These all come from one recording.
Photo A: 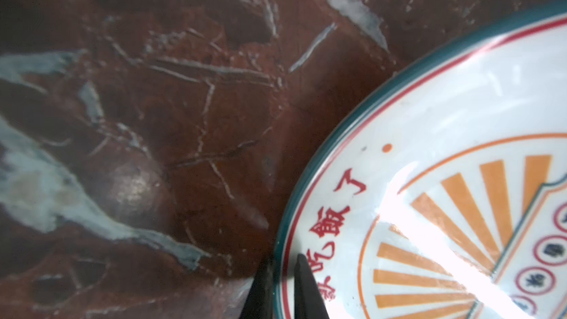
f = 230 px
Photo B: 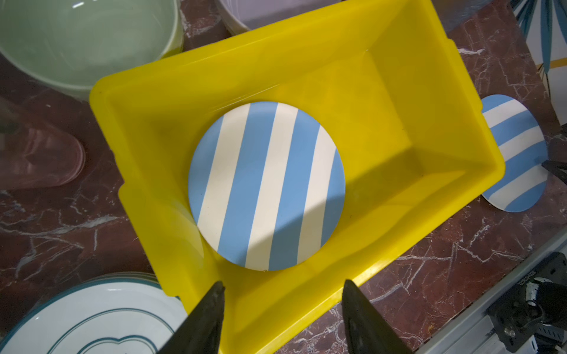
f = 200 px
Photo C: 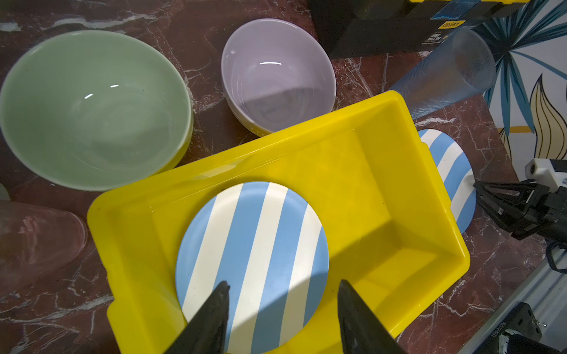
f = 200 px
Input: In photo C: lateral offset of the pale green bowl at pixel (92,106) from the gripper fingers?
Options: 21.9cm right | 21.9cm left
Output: 21.9cm left
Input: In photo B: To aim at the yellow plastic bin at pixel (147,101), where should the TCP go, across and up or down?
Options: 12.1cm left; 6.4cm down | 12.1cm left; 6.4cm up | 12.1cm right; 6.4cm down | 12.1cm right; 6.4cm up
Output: 12.1cm left; 6.4cm up
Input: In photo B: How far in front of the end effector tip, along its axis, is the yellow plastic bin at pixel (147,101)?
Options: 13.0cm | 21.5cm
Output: 13.0cm
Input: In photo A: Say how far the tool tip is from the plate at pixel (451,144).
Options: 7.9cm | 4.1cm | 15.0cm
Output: 7.9cm
